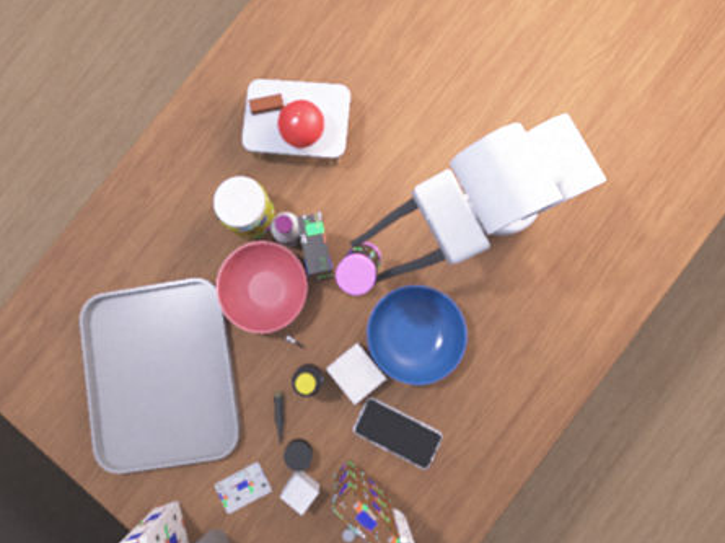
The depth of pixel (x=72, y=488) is 121 centimeters.
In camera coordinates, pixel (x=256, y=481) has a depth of 94 centimeters.
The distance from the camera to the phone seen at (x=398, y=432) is 96 centimeters.
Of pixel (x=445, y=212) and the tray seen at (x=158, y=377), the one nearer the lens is pixel (x=445, y=212).
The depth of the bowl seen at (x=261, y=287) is 97 centimeters.
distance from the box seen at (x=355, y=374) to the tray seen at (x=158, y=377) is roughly 35 centimeters
